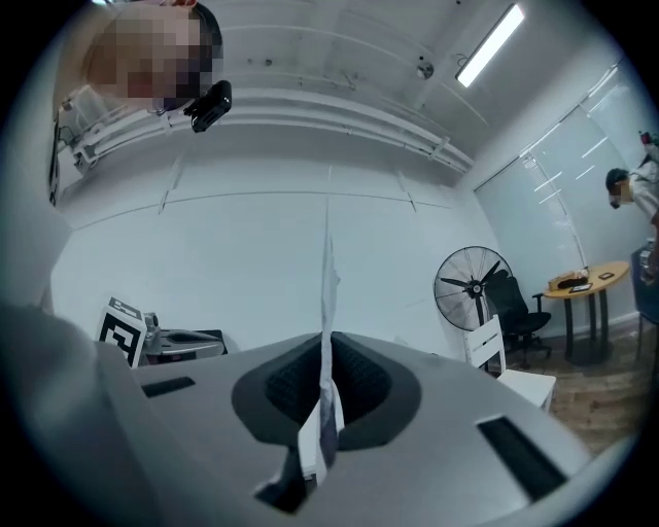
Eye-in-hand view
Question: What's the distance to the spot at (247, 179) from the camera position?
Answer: 112.8 centimetres

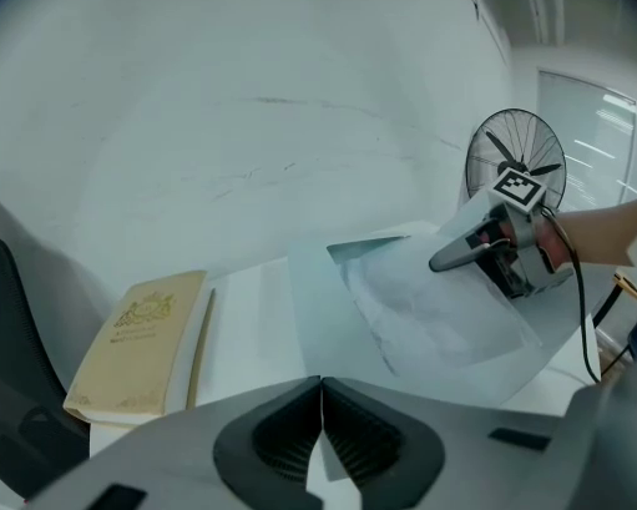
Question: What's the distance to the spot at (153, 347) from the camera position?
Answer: 14.9 centimetres

